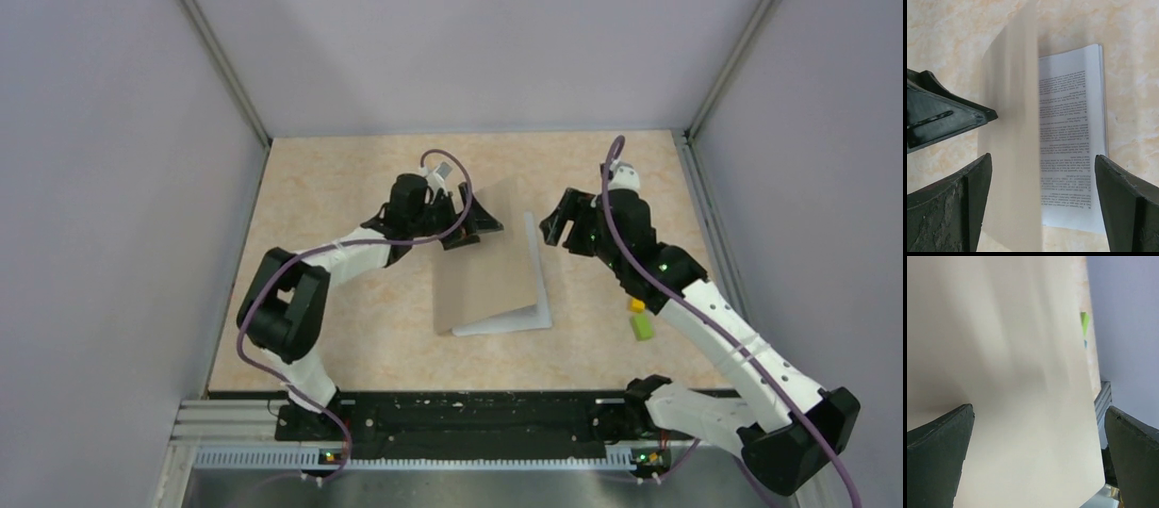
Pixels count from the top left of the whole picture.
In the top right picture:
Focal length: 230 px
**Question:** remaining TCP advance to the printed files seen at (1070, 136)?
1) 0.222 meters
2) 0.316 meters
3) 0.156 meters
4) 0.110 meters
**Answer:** 3

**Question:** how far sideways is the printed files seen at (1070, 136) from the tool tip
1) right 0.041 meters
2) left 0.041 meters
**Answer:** 1

